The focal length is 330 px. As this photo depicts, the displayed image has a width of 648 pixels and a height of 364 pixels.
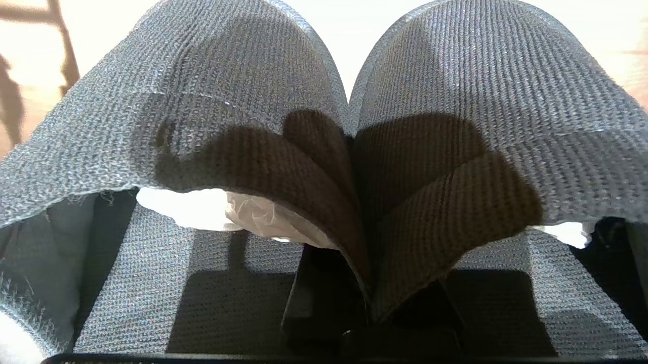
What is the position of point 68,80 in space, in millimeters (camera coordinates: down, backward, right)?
(-130, -416, -332)

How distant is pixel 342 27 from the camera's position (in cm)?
39.3

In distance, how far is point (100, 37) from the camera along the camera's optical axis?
398 mm

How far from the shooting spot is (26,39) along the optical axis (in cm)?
39.9

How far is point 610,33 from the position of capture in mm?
394

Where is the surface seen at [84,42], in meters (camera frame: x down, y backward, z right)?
(-0.173, -0.400, -0.299)

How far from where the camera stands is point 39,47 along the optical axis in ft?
1.32

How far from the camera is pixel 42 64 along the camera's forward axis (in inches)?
16.11

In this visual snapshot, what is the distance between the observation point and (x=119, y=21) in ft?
1.28

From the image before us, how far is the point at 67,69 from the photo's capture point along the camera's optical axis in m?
0.41

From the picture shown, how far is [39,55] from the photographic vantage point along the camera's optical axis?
40.6cm
